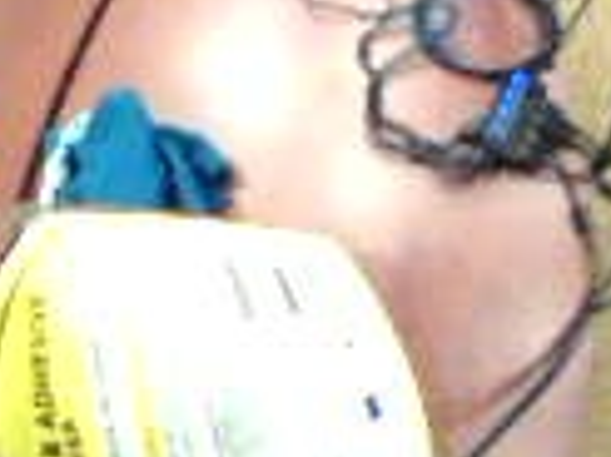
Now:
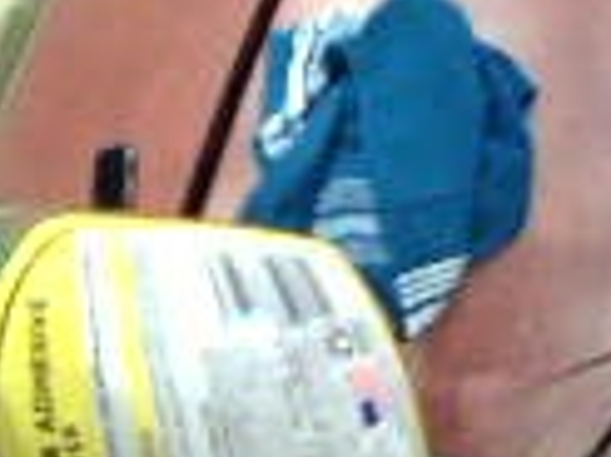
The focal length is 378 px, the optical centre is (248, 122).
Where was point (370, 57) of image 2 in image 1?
[91, 155]
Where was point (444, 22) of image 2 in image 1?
[136, 122]
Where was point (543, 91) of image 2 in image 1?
[239, 167]
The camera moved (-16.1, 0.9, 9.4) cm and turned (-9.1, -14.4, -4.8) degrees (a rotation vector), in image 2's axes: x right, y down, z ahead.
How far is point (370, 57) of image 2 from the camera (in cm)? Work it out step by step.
Same point in image 1: (91, 155)
Lens distortion: too large to triangulate
Depth by eye ≈ 30.1 cm
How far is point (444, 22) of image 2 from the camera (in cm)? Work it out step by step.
Same point in image 1: (136, 122)
Lens distortion: too large to triangulate
Depth by eye ≈ 26.5 cm
